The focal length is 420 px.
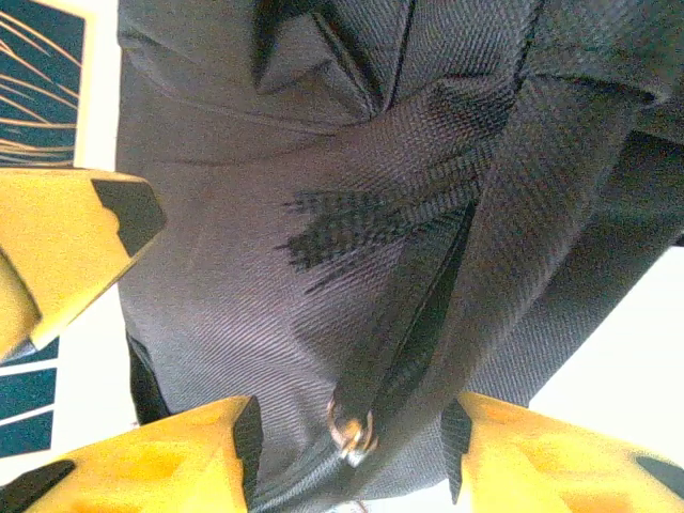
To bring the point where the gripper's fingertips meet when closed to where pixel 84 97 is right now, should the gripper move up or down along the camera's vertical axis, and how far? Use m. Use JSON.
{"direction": "up", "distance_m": 0.274}

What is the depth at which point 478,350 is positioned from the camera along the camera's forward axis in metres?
0.090

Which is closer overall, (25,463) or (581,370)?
(581,370)

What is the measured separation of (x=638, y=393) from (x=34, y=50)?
756 mm

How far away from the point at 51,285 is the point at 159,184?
101 millimetres

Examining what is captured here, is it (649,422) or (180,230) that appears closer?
(649,422)

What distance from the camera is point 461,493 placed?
8.2cm

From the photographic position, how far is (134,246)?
0.399 ft

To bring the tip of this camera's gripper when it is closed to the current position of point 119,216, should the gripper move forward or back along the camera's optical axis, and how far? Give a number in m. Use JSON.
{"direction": "forward", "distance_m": 0.026}

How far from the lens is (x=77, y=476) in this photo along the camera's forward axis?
0.198 feet

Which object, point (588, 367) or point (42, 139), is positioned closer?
point (588, 367)

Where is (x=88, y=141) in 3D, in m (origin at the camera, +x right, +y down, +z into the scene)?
(-0.379, -0.178, 0.625)

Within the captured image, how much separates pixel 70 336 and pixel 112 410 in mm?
149

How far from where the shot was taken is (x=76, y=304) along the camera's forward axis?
124 mm

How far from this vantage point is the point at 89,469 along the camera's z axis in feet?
0.204

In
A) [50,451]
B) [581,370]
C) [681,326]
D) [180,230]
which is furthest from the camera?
[50,451]

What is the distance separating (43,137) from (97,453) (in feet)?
2.252

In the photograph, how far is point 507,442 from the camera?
0.220 feet

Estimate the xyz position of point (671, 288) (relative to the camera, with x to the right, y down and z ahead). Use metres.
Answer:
(0.099, 0.008, 0.125)

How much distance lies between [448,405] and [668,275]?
8.9 cm

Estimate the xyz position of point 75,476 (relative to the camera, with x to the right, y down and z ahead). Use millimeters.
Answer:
(-38, 31, 60)

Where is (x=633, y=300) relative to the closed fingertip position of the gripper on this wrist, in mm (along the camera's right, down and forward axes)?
(91, -22, 40)

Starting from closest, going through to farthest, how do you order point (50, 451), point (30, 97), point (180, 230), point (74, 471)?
point (74, 471) < point (180, 230) < point (30, 97) < point (50, 451)

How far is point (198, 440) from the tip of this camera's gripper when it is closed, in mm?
35

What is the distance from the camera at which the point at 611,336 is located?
13.8 centimetres

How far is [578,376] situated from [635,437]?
2.3cm

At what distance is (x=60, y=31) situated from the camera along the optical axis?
0.586 m
